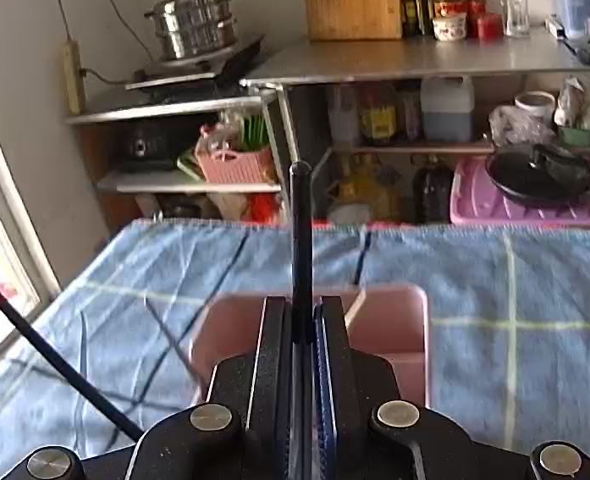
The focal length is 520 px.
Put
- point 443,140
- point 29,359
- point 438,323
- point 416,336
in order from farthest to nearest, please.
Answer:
point 443,140 > point 29,359 > point 438,323 > point 416,336

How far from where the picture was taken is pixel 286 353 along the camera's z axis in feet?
0.337

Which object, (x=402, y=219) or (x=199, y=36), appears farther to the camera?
(x=402, y=219)

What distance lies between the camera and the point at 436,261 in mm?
567

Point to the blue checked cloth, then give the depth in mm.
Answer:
(554, 317), 458 mm

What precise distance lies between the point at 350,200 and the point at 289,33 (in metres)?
0.601

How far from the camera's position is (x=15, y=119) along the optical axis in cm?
136.9

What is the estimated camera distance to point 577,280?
48.8 cm

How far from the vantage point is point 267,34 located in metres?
1.686

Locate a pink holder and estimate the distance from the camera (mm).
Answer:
(388, 325), 349 mm

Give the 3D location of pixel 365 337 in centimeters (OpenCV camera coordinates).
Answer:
(4.8, 6.8, 35.6)

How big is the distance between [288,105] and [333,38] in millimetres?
379

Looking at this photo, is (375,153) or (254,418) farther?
(375,153)

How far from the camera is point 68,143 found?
1.570m

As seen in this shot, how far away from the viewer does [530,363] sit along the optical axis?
42.0 centimetres

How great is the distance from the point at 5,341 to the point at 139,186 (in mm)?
692

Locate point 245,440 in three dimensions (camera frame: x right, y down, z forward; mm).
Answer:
(-8, 33, 80)

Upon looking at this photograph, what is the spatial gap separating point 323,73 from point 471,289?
0.892m

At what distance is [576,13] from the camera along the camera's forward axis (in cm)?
113.9
